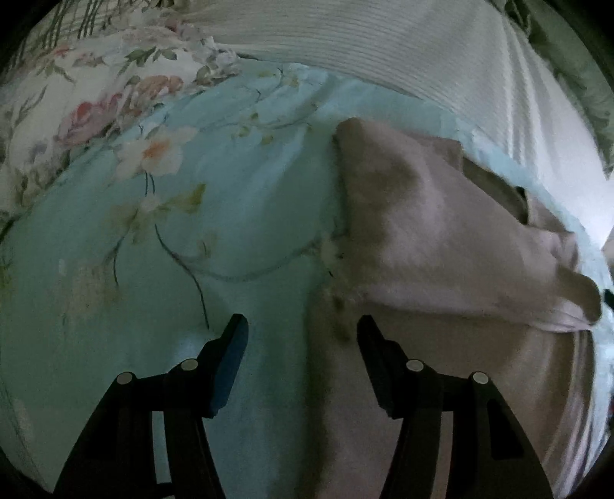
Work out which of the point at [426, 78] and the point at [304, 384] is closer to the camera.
point at [304, 384]

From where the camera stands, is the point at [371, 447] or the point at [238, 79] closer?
point at [371, 447]

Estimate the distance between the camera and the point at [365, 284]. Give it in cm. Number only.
13.9

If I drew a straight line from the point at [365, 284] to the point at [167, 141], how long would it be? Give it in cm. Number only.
23.6

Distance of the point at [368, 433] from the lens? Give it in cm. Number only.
9.9

